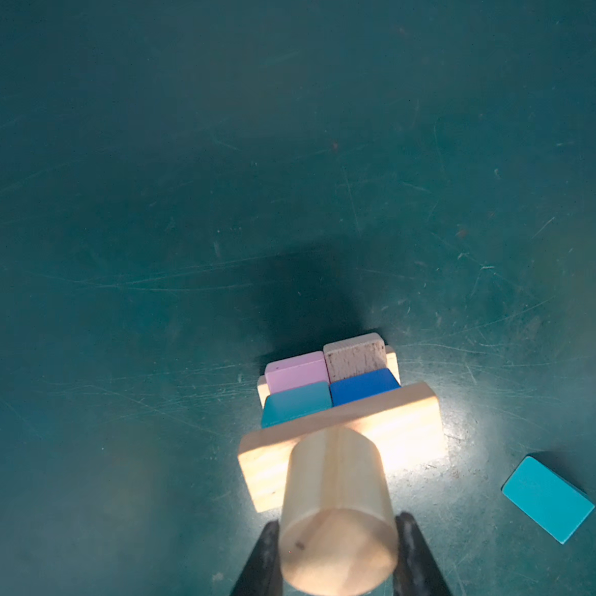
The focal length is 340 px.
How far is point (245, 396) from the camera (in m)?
0.197
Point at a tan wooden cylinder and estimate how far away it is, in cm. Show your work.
Location: (338, 533)
Edge pixels: (280, 519), (391, 506)
Span in the image = √((391 - 280)² + (519 - 506)²) = 112 px
Actual span ≈ 2.9 cm
Distance = focal length × actual span / span in the image = 340 × 2.9 / 112 = 8.8 cm
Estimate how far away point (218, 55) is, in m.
0.159
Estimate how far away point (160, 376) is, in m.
0.190
